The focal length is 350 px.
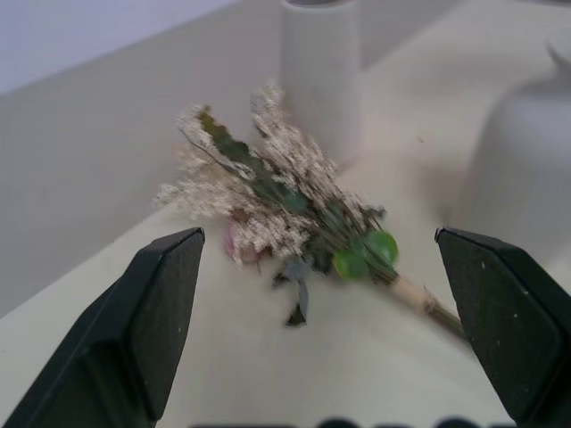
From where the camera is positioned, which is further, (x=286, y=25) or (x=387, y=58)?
(x=387, y=58)

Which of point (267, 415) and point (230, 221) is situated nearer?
point (267, 415)

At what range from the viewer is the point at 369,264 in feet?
0.763

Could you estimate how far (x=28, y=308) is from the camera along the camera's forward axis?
0.273 meters

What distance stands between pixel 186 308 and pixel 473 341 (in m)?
0.072

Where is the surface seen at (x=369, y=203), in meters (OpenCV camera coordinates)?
(0.074, -0.010, 0.309)

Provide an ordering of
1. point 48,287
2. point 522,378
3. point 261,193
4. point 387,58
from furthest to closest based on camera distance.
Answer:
point 387,58
point 48,287
point 261,193
point 522,378

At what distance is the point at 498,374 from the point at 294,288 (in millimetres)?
188

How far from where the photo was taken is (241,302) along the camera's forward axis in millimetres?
258

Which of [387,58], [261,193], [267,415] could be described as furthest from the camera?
[387,58]

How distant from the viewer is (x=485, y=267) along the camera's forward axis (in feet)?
0.263

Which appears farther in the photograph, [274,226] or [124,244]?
[124,244]

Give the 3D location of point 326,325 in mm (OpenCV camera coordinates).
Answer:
(28, 76, 240)

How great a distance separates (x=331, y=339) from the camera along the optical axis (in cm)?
23.3

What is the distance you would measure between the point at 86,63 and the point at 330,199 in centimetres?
53.9

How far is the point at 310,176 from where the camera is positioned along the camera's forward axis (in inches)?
10.02

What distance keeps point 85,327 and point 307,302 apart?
0.194 meters

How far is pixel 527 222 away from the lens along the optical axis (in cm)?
21.2

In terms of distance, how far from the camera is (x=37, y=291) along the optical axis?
28.6 centimetres

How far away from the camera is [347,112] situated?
0.983 feet

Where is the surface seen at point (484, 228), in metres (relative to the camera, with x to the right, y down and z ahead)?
(0.133, 0.009, 0.235)
